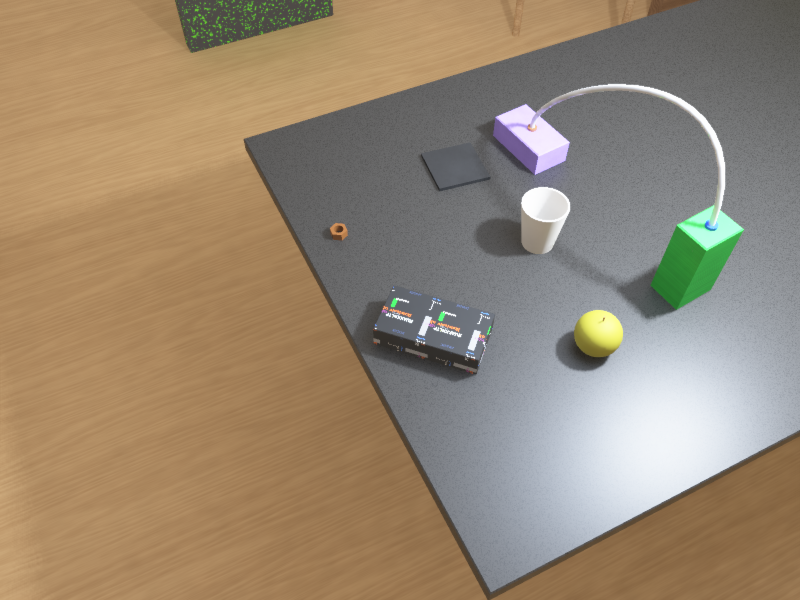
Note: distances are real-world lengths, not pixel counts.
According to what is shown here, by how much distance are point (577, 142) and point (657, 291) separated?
14.30 inches

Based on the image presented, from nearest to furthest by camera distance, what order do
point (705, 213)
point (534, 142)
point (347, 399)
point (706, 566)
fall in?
point (705, 213), point (534, 142), point (706, 566), point (347, 399)

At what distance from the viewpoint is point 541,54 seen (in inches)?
60.57

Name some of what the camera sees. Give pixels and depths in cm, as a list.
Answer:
- tile (455, 166): 132.0 cm

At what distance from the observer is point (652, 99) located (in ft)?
4.751

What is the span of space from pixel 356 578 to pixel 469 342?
75.4cm

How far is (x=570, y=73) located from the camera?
59.01 inches

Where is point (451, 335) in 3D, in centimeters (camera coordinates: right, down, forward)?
(7.4, 5.1, 105.8)

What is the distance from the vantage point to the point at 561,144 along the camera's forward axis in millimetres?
1297

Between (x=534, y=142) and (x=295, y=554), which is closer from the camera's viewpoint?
(x=534, y=142)

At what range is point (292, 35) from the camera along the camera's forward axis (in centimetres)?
275.9

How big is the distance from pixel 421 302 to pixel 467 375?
128mm

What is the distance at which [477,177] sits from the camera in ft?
4.275

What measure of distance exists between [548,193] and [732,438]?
0.454 m

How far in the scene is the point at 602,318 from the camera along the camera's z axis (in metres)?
1.046

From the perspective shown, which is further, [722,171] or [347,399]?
[347,399]

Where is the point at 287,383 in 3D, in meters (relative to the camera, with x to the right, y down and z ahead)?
(-0.283, 0.210, 1.842)

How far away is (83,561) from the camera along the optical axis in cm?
157.4
